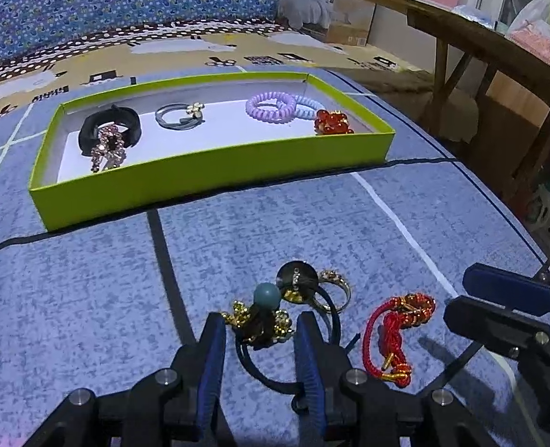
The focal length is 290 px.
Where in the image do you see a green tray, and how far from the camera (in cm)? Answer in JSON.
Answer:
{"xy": [216, 174], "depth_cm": 17.9}

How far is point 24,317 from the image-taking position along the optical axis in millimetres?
103

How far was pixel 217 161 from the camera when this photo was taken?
0.172m

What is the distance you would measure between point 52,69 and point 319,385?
1.040 meters

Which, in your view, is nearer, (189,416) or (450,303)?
(189,416)

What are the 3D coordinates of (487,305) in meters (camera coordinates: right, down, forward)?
(0.091, 0.033, 0.097)

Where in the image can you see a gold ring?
[335, 286]

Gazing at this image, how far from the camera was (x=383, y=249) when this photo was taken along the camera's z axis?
17.5cm

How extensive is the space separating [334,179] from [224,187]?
8.4 centimetres

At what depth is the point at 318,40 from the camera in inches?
44.32

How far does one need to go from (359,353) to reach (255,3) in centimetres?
161.1

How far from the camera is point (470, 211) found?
228 mm

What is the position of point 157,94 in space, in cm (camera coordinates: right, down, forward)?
(-11.5, -13.1, 25.7)

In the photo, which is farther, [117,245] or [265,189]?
[265,189]

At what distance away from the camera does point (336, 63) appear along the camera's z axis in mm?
826

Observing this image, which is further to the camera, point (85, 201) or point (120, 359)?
point (85, 201)

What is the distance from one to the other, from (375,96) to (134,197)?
15.01 inches

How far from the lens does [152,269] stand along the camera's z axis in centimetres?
14.0

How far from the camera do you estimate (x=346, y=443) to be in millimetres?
92
